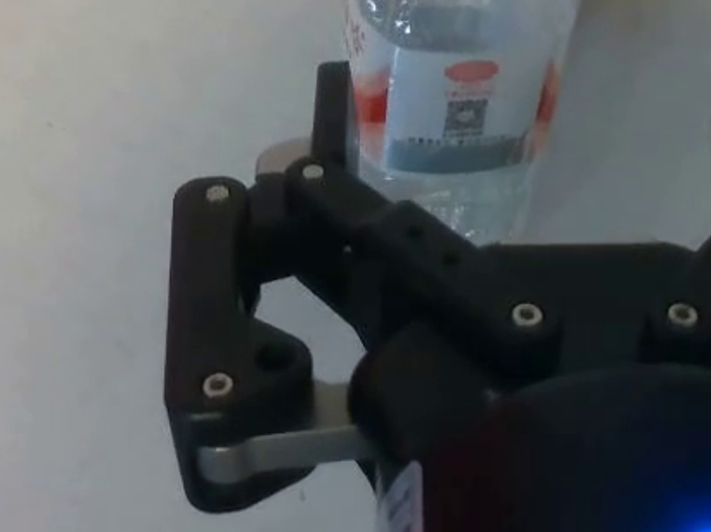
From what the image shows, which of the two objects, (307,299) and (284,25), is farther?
(307,299)

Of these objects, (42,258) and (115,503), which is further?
(115,503)

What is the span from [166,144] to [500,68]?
156 mm

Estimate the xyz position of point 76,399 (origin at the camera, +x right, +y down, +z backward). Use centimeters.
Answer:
(-13.6, 6.5, -52.9)

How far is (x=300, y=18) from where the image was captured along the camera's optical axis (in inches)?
13.26

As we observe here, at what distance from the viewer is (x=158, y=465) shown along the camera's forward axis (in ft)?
1.914

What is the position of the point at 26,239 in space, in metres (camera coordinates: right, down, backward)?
(-0.131, -0.011, -0.429)

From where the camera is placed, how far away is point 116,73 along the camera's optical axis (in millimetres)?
358

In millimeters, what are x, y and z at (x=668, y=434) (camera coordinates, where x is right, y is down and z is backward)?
(33, 18, -110)

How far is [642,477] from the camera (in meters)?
0.106

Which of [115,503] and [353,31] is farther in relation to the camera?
[115,503]

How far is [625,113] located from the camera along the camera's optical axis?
14.42 inches

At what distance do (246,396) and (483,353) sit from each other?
1.25 inches

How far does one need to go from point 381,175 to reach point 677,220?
16.0 cm

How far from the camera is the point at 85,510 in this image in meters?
0.627

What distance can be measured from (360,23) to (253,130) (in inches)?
4.37

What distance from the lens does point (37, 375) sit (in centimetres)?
51.1

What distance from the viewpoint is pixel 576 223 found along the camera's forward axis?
0.414 meters

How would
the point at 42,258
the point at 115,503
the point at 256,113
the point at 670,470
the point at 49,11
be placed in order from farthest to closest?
1. the point at 115,503
2. the point at 42,258
3. the point at 256,113
4. the point at 49,11
5. the point at 670,470

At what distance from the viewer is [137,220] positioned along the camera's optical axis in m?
0.419

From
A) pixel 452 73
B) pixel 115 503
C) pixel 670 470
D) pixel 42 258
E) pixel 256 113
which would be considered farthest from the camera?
pixel 115 503

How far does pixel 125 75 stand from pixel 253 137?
49 millimetres

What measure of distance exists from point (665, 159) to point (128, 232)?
0.210 metres
